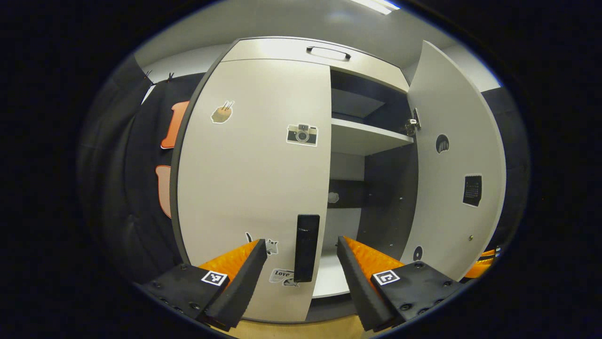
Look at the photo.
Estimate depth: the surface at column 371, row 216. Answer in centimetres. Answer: Around 45.9 cm.
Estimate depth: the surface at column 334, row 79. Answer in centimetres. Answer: Around 31.8 cm.
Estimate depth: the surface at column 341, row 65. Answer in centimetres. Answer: Around 26.8 cm.
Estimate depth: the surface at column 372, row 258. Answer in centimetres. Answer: Around 8.8 cm.
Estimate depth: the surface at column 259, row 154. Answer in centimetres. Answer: Around 21.2 cm.
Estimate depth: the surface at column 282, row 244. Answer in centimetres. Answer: Around 20.7 cm.
